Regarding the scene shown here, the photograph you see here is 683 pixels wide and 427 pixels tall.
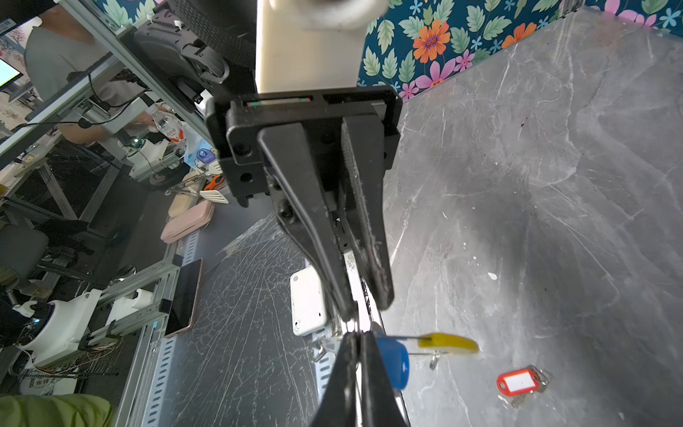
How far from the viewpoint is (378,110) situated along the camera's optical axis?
13.6 cm

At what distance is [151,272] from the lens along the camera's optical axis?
0.661 meters

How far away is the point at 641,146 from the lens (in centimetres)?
39.1

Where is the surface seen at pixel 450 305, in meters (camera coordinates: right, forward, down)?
(0.144, 0.377, 0.146)

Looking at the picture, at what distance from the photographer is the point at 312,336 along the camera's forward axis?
16.75 inches

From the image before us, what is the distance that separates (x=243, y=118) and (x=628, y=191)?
20.90 inches

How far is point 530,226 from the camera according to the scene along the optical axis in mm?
391

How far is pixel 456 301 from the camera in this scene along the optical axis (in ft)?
1.234

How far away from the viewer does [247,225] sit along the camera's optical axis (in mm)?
639

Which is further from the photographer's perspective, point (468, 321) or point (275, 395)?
point (275, 395)

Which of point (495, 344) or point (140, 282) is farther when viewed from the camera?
point (140, 282)

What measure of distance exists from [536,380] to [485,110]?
1.599 feet

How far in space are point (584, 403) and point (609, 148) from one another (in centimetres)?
37.3

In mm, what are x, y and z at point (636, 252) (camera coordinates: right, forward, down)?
(378, 325, 60)

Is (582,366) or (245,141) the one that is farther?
(582,366)

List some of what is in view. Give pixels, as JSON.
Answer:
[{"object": "blue tag", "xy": [395, 364]}]

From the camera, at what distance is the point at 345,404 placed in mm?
60

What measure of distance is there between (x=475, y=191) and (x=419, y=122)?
0.240 metres
